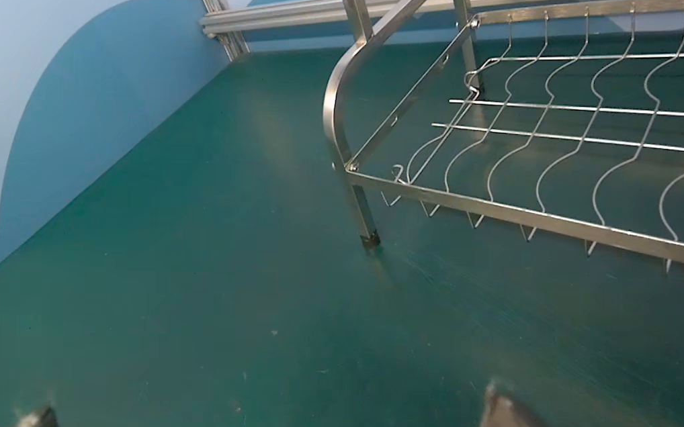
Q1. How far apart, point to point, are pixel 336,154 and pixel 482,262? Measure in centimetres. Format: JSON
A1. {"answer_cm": 13.7}

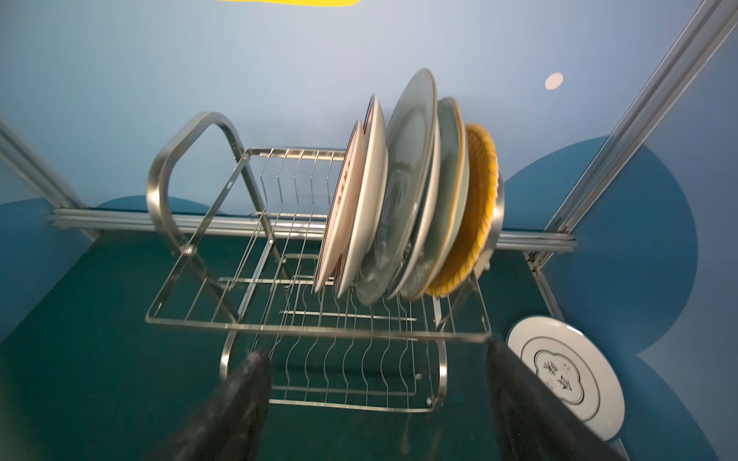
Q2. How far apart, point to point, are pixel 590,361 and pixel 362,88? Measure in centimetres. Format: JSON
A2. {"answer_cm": 64.5}

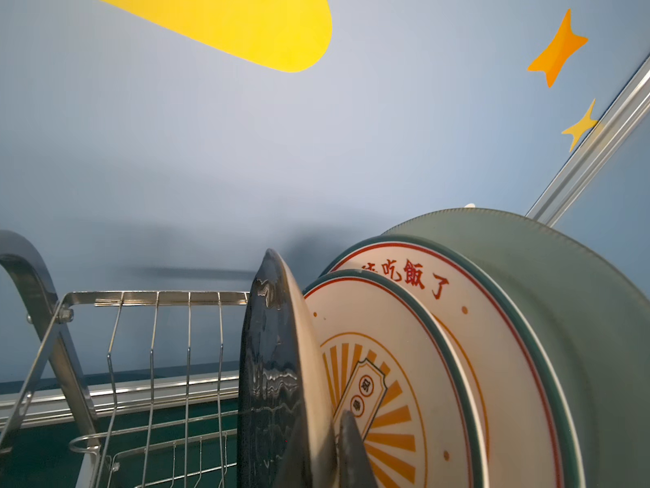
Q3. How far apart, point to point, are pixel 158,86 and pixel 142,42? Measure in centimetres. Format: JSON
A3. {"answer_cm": 2.6}

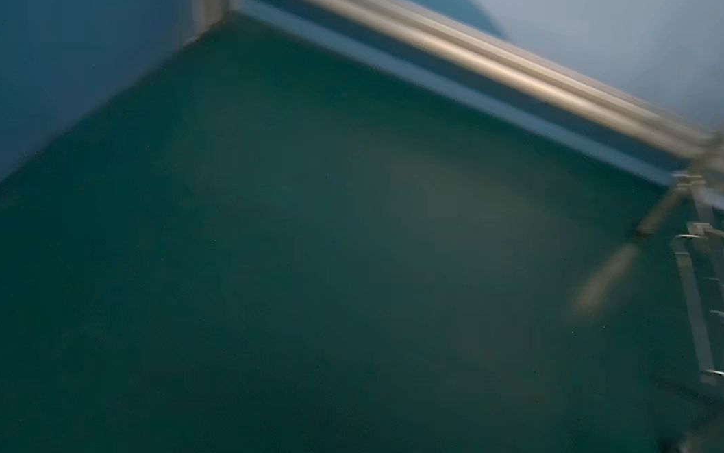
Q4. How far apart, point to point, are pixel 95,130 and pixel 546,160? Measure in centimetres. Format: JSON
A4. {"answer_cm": 44.6}

